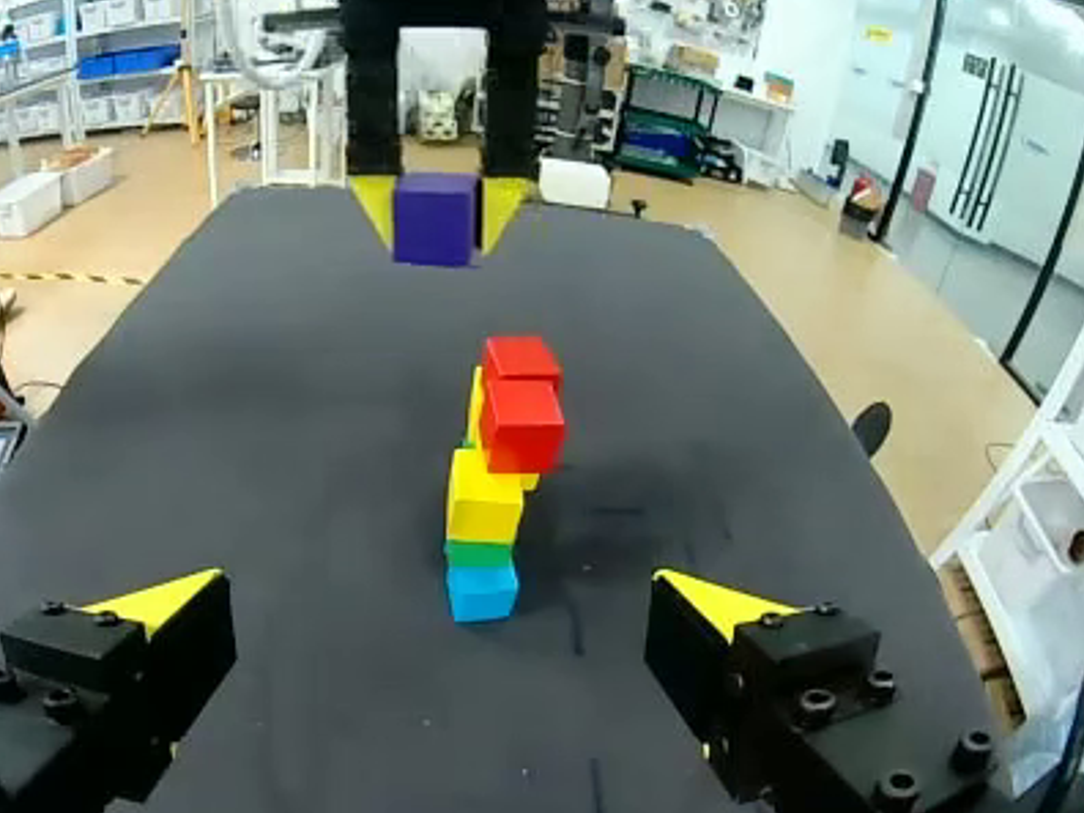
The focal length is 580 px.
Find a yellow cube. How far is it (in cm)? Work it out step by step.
Location: (483, 513)
Endpoints: (450, 494), (521, 498)
Size in pixels = sqrt((521 - 450)**2 + (498 - 494)**2) = 71 px
Actual size ~ 3.1 cm
Distance from the camera = focal length * actual size / size in pixels = 580 * 3.1 / 71 = 25.3 cm
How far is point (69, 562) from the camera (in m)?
0.27
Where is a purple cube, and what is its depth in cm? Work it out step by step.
Location: (433, 203)
Endpoints: (435, 173), (435, 264)
Size in pixels = 264 - 173 = 91 px
Actual size ~ 3.5 cm
Distance from the camera = focal length * actual size / size in pixels = 580 * 3.5 / 91 = 22.3 cm
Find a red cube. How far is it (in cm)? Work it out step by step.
Location: (518, 417)
Endpoints: (520, 470), (525, 380)
Size in pixels = sqrt((525 - 520)**2 + (470 - 380)**2) = 90 px
Actual size ~ 3.9 cm
Distance from the camera = focal length * actual size / size in pixels = 580 * 3.9 / 90 = 25.1 cm
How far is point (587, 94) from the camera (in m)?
2.38
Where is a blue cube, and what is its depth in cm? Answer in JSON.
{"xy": [483, 589], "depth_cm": 27.0}
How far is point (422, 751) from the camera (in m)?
0.23
